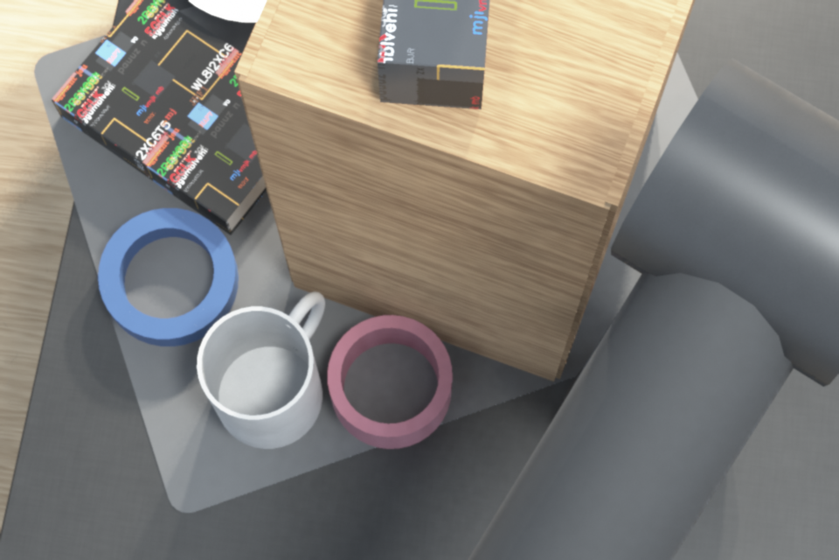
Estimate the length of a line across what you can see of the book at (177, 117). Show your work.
Actual size ≈ 12.8 cm
Edges: (140, 172), (228, 45)
Size in pixels = √((228 - 140)² + (172 - 45)²) = 155 px
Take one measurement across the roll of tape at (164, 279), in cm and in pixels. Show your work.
Actual size ≈ 11.1 cm
Edges: (119, 325), (217, 227)
Size in pixels = √((217 - 119)² + (325 - 227)²) = 139 px
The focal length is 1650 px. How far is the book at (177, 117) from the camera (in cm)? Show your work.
Depth = focal length × actual size / size in pixels = 1650 × 12.8 / 155 = 136.3 cm
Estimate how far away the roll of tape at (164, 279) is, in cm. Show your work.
Depth = focal length × actual size / size in pixels = 1650 × 11.1 / 139 = 131.8 cm
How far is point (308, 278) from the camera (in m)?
1.301
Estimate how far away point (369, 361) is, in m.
1.325
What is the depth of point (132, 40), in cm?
136.8
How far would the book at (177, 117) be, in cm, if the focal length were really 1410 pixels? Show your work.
Depth = focal length × actual size / size in pixels = 1410 × 12.8 / 155 = 116.4 cm
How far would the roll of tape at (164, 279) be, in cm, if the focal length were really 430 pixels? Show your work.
Depth = focal length × actual size / size in pixels = 430 × 11.1 / 139 = 34.3 cm
